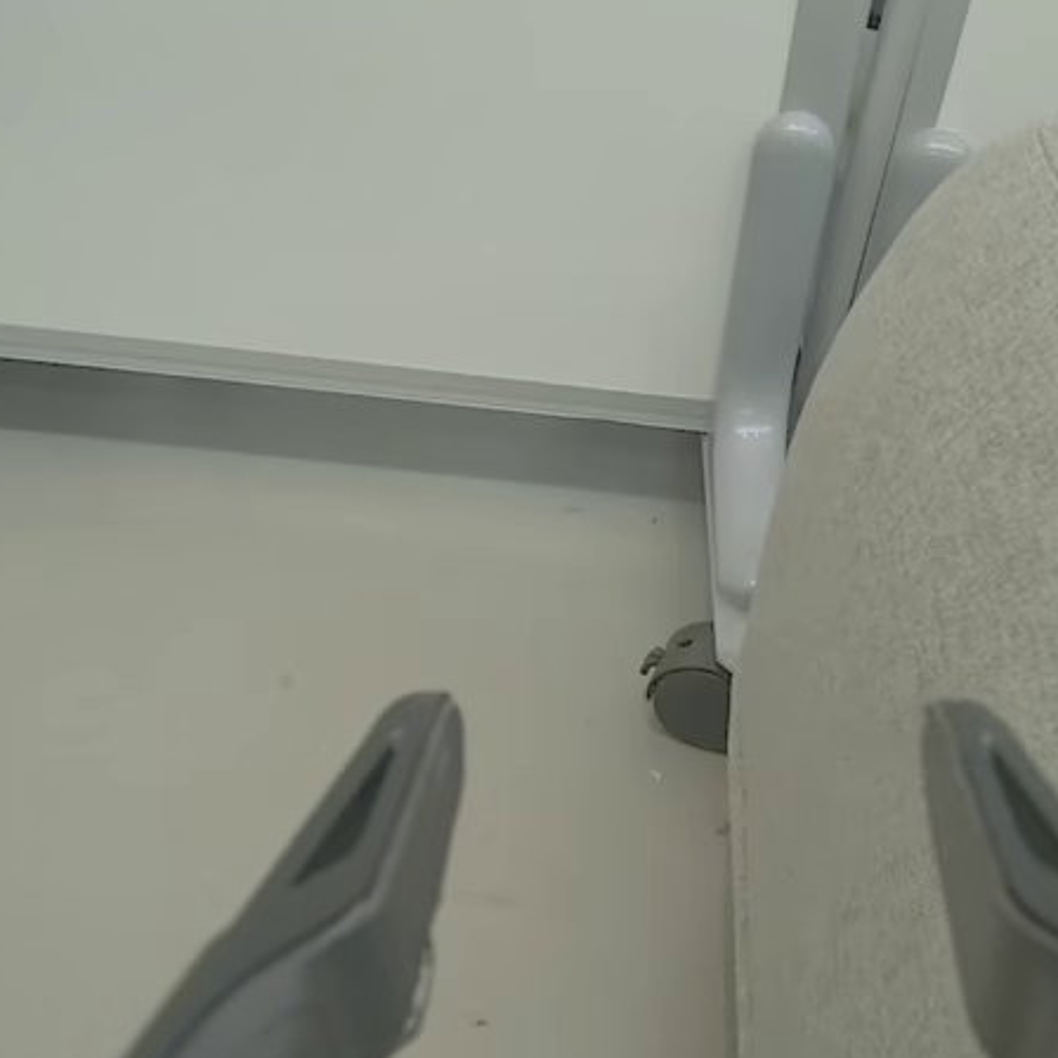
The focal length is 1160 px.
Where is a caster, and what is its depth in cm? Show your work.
Pixel: (683, 669)
Edges: (670, 640), (713, 750)
Apparent span = sqrt((713 - 670)^2 + (750 - 640)^2) = 118 px
True span: about 5.6 cm
Depth = focal length * true span / apparent span = 1160 * 5.6 / 118 = 55.1 cm
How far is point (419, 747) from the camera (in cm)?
10.0
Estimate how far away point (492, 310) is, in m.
0.61
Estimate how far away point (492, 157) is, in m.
0.56
